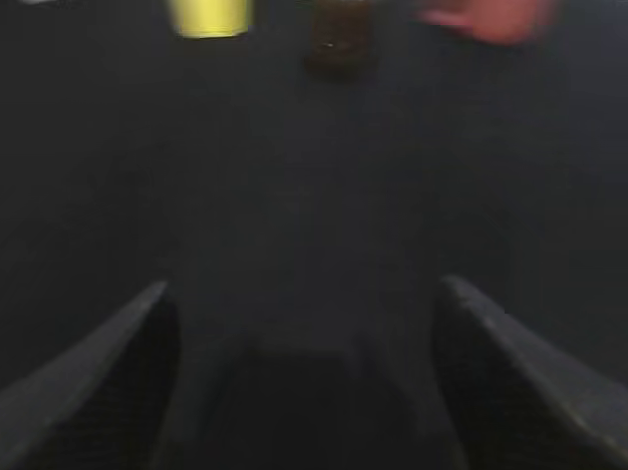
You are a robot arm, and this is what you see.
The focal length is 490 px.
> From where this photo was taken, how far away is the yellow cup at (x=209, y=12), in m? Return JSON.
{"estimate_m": 0.426}
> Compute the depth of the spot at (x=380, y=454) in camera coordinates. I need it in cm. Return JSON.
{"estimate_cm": 23.8}
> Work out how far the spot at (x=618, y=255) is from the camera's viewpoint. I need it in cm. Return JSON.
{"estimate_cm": 30.2}
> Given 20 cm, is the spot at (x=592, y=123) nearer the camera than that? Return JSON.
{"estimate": false}
